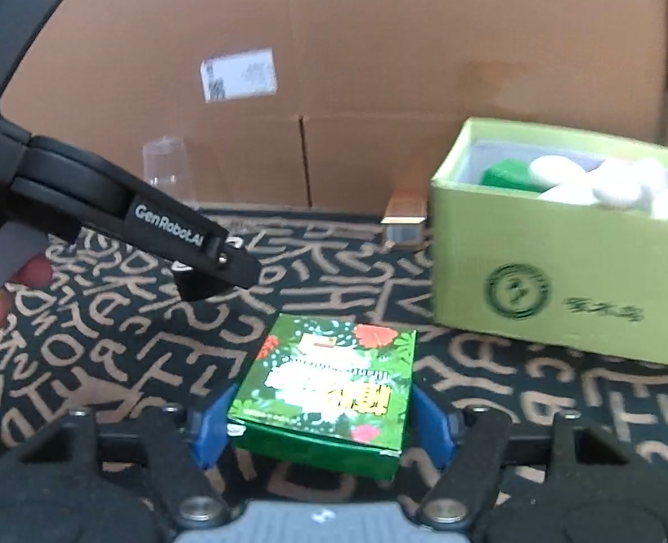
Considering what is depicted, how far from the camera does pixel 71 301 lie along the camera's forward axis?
0.25 metres

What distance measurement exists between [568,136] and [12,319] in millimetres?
437

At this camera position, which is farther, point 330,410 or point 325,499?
point 325,499

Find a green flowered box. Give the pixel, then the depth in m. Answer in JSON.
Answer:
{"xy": [326, 393], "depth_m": 0.114}

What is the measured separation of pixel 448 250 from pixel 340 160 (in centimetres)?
19.8

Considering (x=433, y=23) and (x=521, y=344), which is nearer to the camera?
(x=521, y=344)

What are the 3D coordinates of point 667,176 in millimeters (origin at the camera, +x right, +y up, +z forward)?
(270, 79, 250)

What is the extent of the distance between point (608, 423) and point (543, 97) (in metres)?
0.26

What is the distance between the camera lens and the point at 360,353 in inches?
4.97

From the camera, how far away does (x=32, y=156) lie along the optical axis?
9.4 centimetres

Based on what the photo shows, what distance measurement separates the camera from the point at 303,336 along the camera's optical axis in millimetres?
132

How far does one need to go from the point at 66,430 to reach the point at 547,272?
7.66 inches

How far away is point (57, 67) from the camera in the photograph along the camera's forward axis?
36.8cm

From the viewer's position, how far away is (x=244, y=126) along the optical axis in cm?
36.5

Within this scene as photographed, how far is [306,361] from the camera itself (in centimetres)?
12.4

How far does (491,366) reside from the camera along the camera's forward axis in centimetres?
18.4

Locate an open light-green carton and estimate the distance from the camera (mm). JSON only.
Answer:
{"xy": [602, 287], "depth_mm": 172}

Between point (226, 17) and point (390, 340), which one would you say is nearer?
point (390, 340)

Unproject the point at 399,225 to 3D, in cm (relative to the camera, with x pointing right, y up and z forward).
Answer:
(4.7, 3.3, 29.8)
